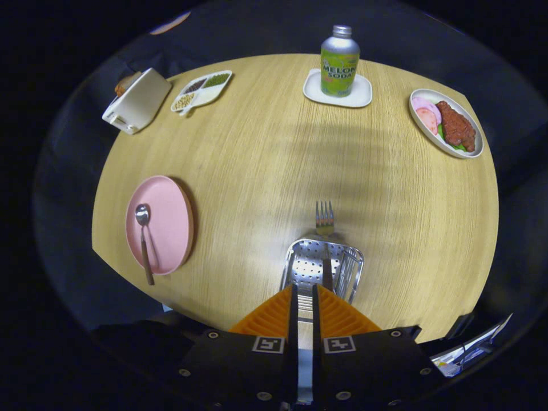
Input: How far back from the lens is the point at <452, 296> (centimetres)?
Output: 18.5 cm
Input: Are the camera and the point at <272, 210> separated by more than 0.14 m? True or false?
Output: true
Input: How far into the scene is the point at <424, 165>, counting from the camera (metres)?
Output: 0.240 m
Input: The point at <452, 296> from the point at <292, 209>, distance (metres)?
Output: 0.367 m
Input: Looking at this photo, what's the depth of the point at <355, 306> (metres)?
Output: 0.236 m
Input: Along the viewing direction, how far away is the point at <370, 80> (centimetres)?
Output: 28.9 cm
